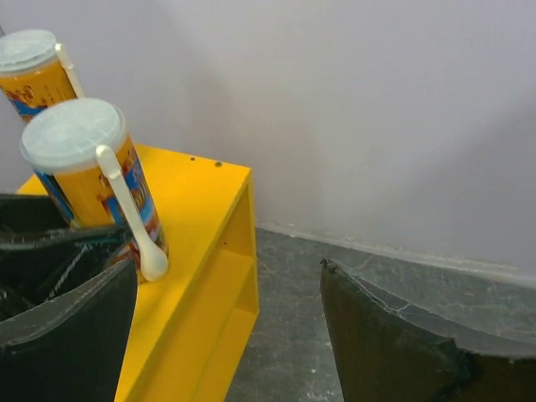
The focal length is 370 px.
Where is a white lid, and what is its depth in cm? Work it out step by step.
Position in the image: (62, 138)
Edges: (20, 145), (124, 124)
Size in pixels = sqrt((124 - 20)^2 + (145 - 124)^2) = 106 px
Actual size ≈ 6.3 cm
Depth = focal length * actual size / size in pixels = 370 * 6.3 / 106 = 22.0 cm
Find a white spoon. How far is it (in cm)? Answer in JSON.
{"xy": [154, 261], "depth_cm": 28.5}
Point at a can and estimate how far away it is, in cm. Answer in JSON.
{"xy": [21, 62], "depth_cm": 29.7}
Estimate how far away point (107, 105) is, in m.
0.241
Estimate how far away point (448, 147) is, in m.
0.527
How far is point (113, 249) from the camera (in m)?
0.259
